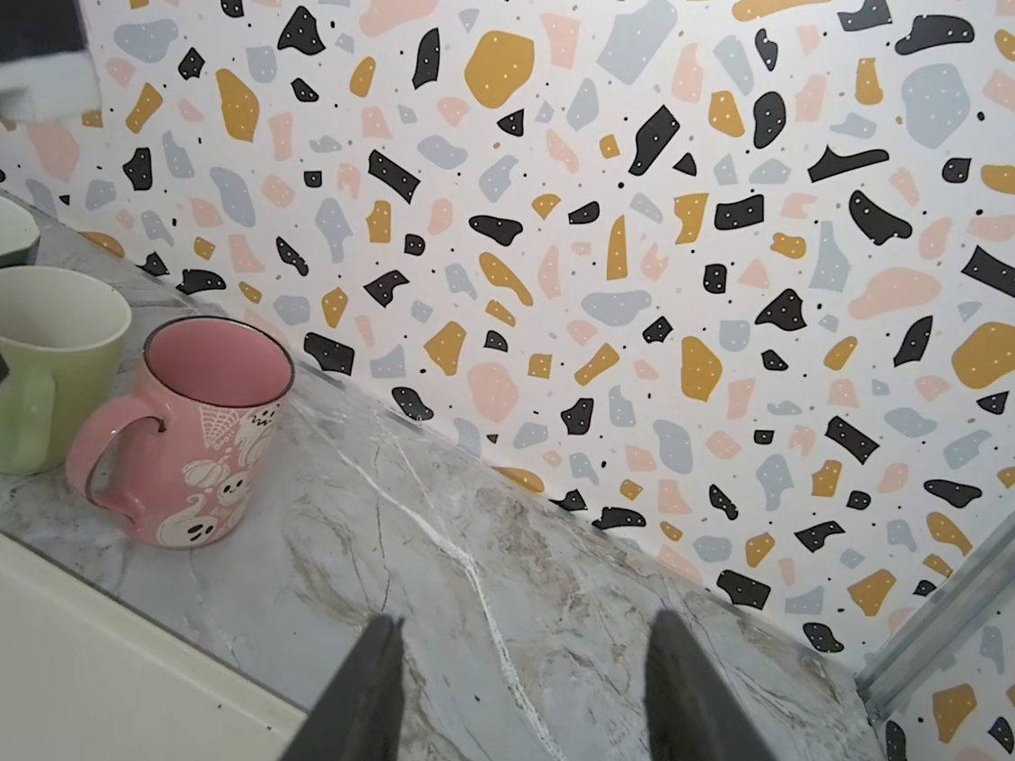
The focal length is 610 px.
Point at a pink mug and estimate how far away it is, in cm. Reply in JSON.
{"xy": [195, 421], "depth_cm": 34.3}
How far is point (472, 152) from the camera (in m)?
0.561
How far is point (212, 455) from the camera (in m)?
0.359
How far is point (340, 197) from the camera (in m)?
0.591
